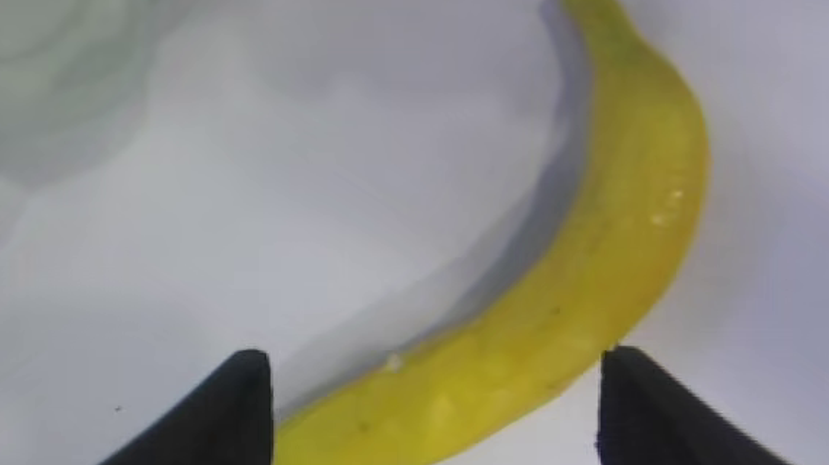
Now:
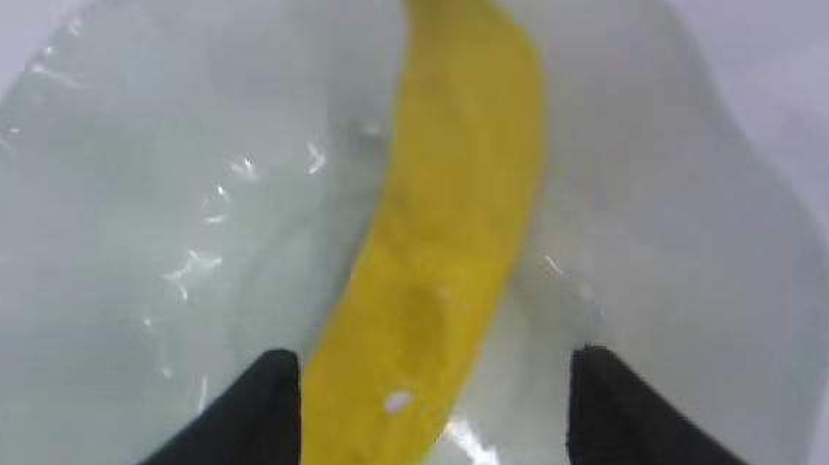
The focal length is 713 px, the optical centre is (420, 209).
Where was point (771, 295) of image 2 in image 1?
out of view
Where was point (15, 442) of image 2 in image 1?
out of view
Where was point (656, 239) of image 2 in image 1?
out of view
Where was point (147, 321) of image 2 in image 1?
out of view
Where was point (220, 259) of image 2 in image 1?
out of view
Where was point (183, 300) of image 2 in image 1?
out of view
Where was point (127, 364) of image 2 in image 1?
out of view
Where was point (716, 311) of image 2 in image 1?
out of view
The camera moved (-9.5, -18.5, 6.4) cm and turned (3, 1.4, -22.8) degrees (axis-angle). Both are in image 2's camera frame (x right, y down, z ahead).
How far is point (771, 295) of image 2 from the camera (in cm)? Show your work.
Same point in image 1: out of view, so can't triangulate
Depth ≈ 20.1 cm
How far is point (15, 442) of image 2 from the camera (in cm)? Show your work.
Same point in image 1: out of view, so can't triangulate
Depth ≈ 19.2 cm
